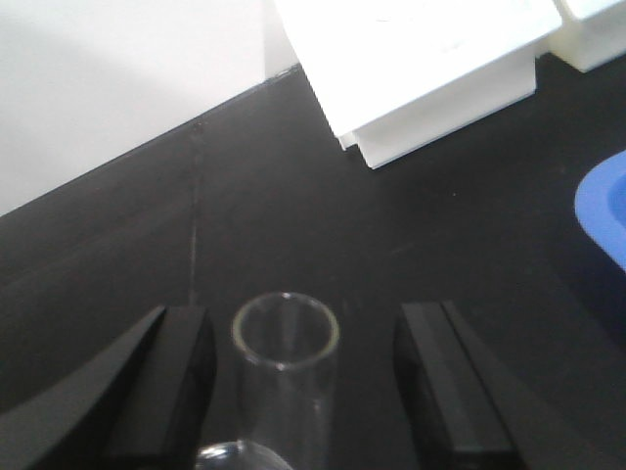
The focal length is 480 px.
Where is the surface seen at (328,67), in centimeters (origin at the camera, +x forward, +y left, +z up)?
(32.4, -2.2, 10.0)

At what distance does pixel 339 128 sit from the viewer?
31.5 centimetres

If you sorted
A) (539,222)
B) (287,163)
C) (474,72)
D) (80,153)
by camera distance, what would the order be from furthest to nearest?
(80,153) → (287,163) → (474,72) → (539,222)

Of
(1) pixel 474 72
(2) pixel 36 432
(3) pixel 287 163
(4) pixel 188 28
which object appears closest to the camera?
(2) pixel 36 432

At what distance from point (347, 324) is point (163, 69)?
0.412 m

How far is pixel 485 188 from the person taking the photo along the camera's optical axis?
30.0 centimetres

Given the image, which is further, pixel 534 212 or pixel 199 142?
pixel 199 142

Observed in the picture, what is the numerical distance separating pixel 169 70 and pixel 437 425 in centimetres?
55.2

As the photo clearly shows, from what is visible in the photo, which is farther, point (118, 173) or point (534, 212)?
point (118, 173)

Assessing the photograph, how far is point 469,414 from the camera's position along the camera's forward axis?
0.256ft

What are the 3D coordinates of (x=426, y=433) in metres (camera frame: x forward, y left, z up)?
(0.084, -0.023, -0.037)

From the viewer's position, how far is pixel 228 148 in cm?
49.8

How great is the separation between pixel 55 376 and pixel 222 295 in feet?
0.465

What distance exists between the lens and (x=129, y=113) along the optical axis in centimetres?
58.8

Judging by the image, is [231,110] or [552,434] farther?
[231,110]

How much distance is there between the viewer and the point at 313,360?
189mm

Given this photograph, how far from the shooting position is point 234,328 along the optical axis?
0.702ft

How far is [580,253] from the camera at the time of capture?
0.242m

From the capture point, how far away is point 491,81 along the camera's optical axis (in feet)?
1.079

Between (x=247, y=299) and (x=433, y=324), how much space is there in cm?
23.4

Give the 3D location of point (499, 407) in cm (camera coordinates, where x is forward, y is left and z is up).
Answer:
(7.6, -3.2, -3.0)

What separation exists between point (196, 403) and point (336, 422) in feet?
0.528

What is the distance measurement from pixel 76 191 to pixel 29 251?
3.78 inches
